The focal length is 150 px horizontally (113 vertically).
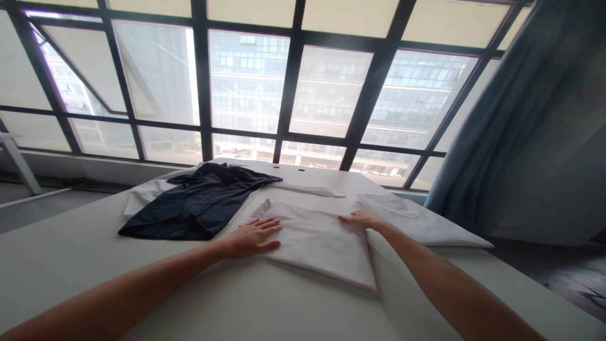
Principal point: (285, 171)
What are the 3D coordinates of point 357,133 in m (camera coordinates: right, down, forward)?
(0.760, -0.535, 1.598)

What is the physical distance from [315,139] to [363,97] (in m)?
0.69

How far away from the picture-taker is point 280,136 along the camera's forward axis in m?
1.58

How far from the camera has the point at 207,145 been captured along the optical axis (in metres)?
1.79

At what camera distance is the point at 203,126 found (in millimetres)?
1612

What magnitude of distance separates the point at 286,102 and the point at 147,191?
1.46 m

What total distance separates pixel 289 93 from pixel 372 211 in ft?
5.05

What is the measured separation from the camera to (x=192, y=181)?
2.252 feet

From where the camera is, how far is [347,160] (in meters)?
1.79

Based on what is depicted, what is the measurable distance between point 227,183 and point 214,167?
200 millimetres

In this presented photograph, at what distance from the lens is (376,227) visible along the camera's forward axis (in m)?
0.39

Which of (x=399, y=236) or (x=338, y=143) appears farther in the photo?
(x=338, y=143)

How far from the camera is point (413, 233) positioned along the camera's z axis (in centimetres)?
46.3

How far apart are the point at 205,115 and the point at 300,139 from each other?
1042 mm

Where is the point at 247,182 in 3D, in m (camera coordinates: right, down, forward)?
(-0.186, 0.066, 0.744)

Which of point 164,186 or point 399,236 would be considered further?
point 164,186

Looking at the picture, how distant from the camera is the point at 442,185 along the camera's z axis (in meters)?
1.59

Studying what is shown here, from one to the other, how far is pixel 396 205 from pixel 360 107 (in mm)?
1376

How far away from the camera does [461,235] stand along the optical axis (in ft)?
1.54

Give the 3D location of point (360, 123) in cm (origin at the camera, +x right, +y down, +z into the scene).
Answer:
(76.9, -65.9, 155.4)

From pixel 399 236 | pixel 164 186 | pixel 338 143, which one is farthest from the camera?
pixel 338 143

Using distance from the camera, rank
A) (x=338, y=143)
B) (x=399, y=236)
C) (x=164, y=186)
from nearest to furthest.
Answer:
(x=399, y=236) < (x=164, y=186) < (x=338, y=143)
